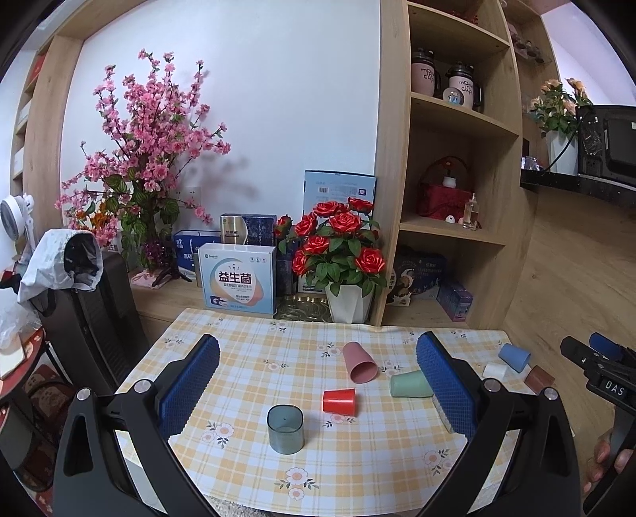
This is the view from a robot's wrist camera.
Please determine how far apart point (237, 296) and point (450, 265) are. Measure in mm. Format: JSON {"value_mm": 937}
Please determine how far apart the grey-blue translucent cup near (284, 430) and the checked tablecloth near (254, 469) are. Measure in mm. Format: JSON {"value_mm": 111}
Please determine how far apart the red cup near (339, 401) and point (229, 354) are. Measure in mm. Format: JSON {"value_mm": 331}
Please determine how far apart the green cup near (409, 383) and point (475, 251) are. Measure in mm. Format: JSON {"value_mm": 640}
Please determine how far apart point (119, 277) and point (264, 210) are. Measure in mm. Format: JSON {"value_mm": 664}
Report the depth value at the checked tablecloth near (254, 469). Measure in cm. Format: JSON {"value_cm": 31.5}
